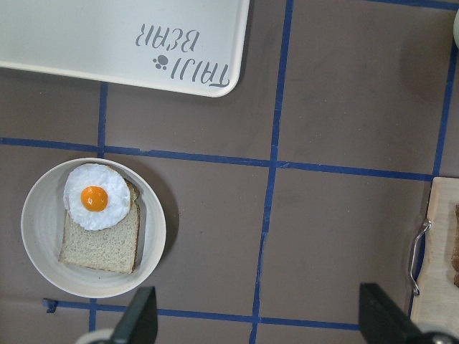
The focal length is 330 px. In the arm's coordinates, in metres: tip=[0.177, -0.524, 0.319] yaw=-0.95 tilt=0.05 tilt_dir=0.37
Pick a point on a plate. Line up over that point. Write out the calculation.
Plate: at (44, 213)
Spot straight below the gripper: (237, 199)
Gap right in the picture ≈ -0.272 m
Gap up in the picture ≈ -0.013 m
Picture right, in the arm's axes = (cos(yaw), sin(yaw)) = (cos(-0.95), sin(-0.95)) = (0.582, -0.813)
Picture up, in the arm's axes = (-sin(yaw), cos(yaw)) = (0.813, 0.582)
Move = gap right · picture right + gap up · picture up = -0.272 · (0.582, -0.813) + (-0.013) · (0.813, 0.582) = (-0.169, 0.214) m
Goal = tip + move = (0.177, -0.524) + (-0.169, 0.214) = (0.008, -0.310) m
Distance to move = √((-0.169)² + 0.214²) = 0.273 m
Lined up already (within 0.02 m)? 0.273 ≥ 0.02, so no
